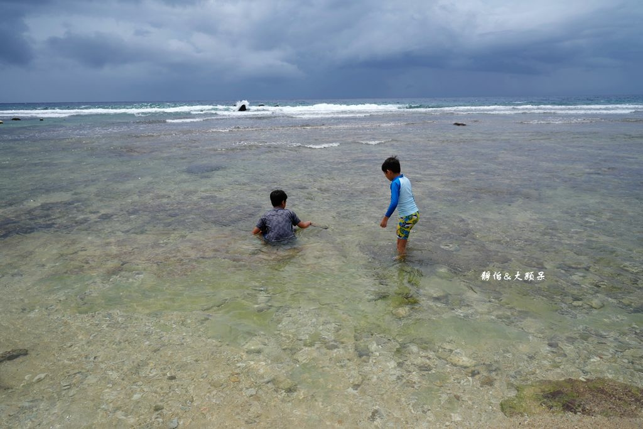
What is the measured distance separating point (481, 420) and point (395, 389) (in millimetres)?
560

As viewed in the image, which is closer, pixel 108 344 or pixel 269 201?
pixel 108 344

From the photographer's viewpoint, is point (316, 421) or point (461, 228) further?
point (461, 228)

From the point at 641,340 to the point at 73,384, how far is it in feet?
14.6

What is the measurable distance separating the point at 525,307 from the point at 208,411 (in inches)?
117

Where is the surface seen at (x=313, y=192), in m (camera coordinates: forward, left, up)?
(8.25, 0.17, 0.47)

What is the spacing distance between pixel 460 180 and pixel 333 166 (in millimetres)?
3652

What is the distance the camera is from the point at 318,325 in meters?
3.46

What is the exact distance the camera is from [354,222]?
20.8 ft

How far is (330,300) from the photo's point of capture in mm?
3893

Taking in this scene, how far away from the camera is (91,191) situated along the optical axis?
838 centimetres

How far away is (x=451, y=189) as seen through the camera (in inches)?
322

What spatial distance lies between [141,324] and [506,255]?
4.26 metres

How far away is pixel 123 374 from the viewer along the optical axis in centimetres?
287

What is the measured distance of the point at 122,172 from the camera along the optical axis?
34.3ft

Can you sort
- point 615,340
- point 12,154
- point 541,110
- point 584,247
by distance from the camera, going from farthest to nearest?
point 541,110 → point 12,154 → point 584,247 → point 615,340

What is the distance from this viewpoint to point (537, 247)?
5.11m

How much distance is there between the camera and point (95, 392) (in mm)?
2693

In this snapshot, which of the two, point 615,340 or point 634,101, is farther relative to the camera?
point 634,101

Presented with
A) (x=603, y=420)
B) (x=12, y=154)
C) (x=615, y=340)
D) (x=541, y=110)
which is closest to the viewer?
(x=603, y=420)

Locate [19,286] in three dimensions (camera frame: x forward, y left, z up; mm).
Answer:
(4227, 3303, -784)

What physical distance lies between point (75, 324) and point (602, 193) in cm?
885

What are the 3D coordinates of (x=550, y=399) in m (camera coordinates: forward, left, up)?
(2.60, -1.54, -1.24)
